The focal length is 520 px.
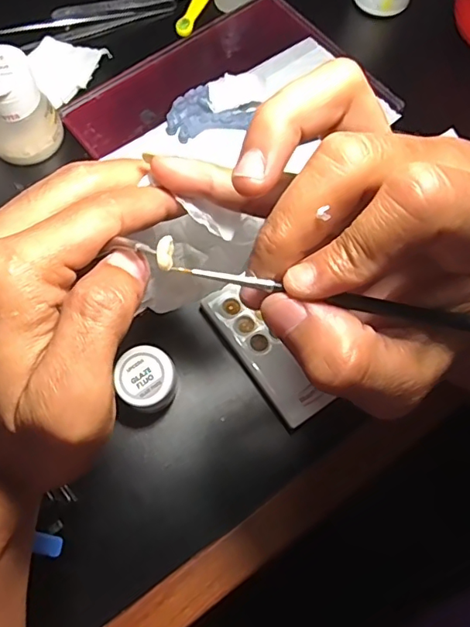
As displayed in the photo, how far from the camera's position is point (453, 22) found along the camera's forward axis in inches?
15.79

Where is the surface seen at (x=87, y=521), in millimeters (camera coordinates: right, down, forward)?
(-82, 114, 284)

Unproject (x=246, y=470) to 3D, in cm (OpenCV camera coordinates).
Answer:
(0.6, 9.0, 30.3)

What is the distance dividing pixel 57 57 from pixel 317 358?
13.36 inches

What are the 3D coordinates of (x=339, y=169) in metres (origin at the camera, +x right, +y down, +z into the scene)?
(0.029, -0.041, 0.150)

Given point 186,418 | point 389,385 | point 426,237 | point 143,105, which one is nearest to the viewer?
point 426,237

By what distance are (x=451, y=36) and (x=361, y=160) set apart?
1.102 feet

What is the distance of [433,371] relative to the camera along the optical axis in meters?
0.176

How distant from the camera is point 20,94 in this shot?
0.306 m

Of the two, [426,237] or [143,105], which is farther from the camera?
[143,105]

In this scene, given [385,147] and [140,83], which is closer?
[385,147]

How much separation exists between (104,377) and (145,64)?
0.305 meters

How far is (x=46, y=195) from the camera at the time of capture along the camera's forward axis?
0.174m

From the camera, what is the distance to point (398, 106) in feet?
1.226

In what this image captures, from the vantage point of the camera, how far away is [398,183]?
0.460ft

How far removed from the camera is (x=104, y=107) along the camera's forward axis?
359 millimetres

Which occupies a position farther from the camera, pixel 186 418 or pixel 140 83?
pixel 140 83

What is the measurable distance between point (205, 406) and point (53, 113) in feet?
0.718

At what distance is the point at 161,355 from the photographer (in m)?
0.279

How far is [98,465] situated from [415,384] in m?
0.194

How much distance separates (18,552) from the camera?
19.5 cm

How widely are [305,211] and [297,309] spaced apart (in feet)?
0.095

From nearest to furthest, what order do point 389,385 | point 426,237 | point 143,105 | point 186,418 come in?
point 426,237, point 389,385, point 186,418, point 143,105
